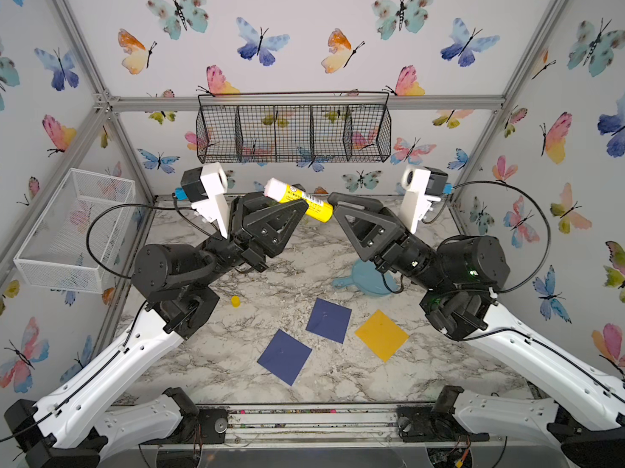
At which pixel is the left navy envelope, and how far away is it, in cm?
(284, 355), 86.8 cm
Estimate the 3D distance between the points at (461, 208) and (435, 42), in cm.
64.7
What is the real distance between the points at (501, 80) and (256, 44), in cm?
71.1
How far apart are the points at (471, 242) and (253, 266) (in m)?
0.274
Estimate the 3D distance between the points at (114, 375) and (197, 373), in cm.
46.9
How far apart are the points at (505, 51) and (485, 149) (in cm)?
30.3
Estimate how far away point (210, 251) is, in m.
0.430
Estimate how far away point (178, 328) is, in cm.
44.4
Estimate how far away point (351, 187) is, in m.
1.250
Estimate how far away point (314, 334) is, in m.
0.901
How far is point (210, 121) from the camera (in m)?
0.979
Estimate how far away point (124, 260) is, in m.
1.103
